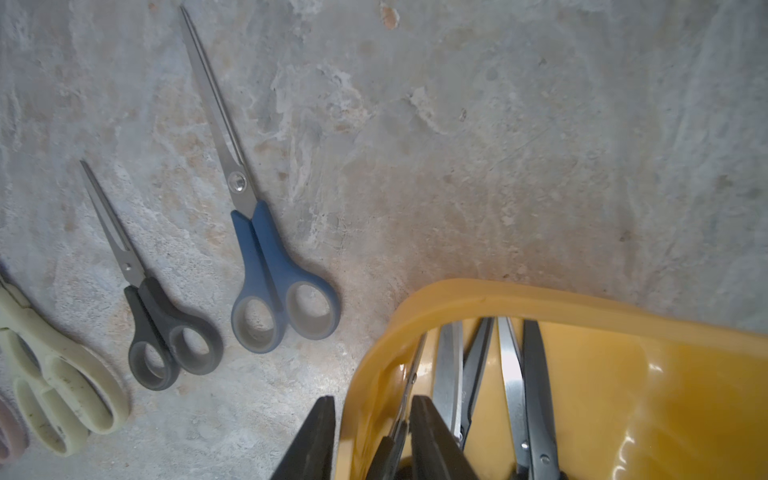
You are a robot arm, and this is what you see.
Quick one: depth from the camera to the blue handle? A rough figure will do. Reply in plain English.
15 cm, roughly.
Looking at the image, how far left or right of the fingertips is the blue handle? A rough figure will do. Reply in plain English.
It comes to 6 cm to the left.
